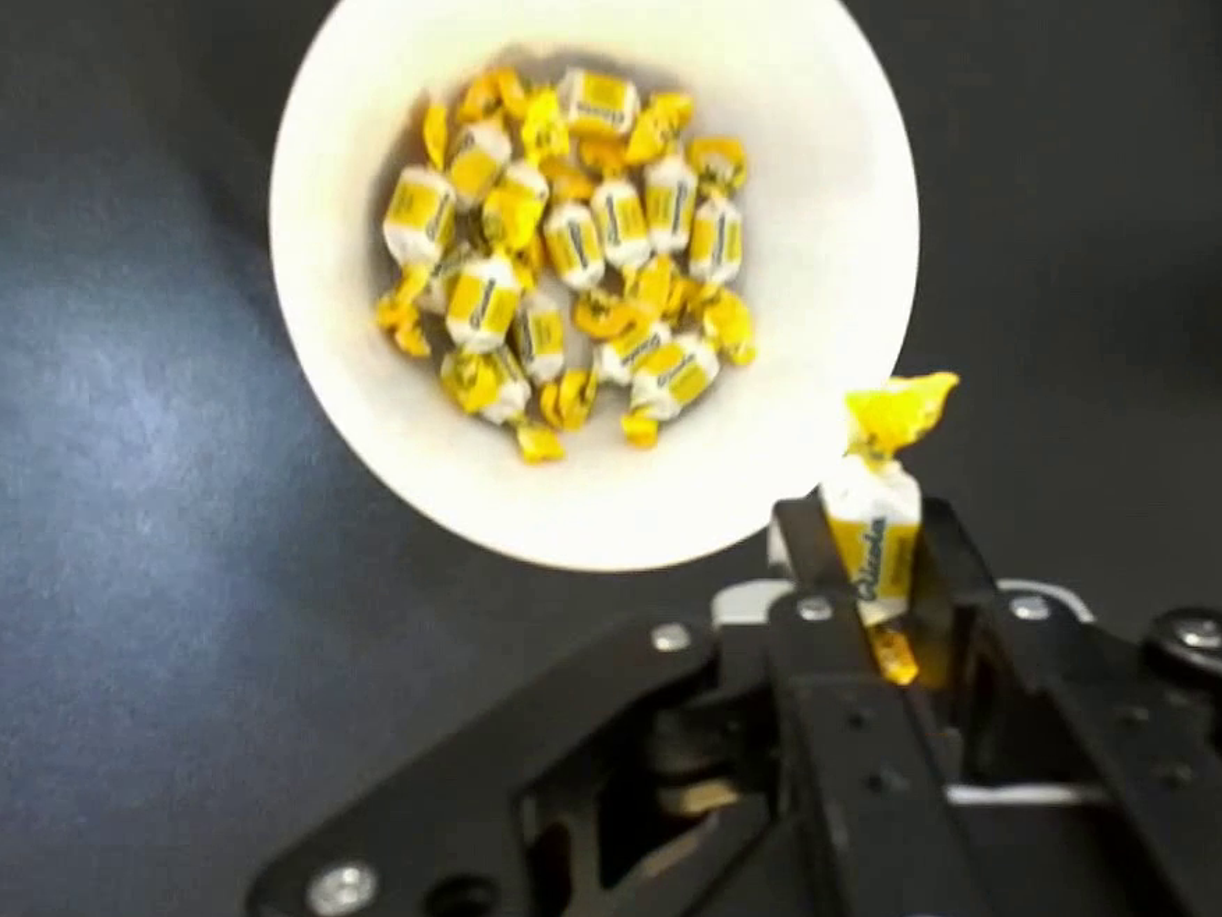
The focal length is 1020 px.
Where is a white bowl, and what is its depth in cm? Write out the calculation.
Position in the image: (751, 39)
Edge pixels: (275, 273), (914, 273)
Apparent span = 914 − 275 = 639 px
True span ≈ 16.0 cm
Depth = focal length × true span / apparent span = 1020 × 16.0 / 639 = 25.5 cm
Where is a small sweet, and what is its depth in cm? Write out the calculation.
Position in the image: (676, 370)
Edge pixels: (622, 427), (705, 342)
Apparent span = √((705 − 622)² + (427 − 342)²) = 119 px
True span ≈ 3.6 cm
Depth = focal length × true span / apparent span = 1020 × 3.6 / 119 = 30.9 cm
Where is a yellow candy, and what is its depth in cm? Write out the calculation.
Position in the image: (485, 293)
Edge pixels: (469, 353), (497, 253)
Apparent span = √((497 − 469)² + (353 − 253)²) = 104 px
True span ≈ 3.0 cm
Depth = focal length × true span / apparent span = 1020 × 3.0 / 104 = 29.4 cm
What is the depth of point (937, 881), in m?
0.075
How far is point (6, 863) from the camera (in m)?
0.306
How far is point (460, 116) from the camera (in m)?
0.285
